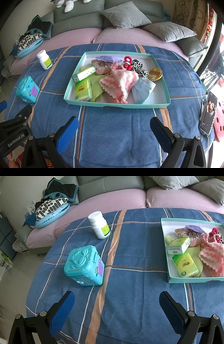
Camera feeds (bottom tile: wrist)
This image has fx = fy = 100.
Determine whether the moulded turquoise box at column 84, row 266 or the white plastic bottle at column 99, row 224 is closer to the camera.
moulded turquoise box
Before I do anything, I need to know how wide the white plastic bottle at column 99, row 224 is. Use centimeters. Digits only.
5.6
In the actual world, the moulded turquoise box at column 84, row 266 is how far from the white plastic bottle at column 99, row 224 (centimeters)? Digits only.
18.9
